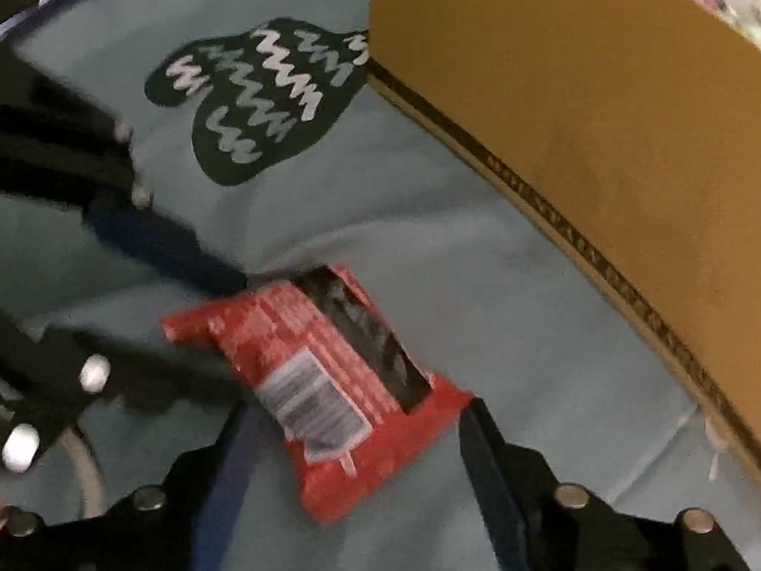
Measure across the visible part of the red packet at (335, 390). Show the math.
True span ≈ 7.1 cm
Edges: (252, 291), (400, 466)
Apparent span = sqrt((400 - 252)^2 + (466 - 291)^2) = 229 px
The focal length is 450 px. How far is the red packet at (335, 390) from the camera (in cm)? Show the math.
Distance from the camera = focal length * true span / apparent span = 450 * 7.1 / 229 = 14.0 cm
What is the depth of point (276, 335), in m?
0.14
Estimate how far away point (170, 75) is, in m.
0.24
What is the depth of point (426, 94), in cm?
19.4
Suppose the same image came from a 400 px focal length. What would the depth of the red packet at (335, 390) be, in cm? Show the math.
Distance from the camera = focal length * true span / apparent span = 400 * 7.1 / 229 = 12.4 cm
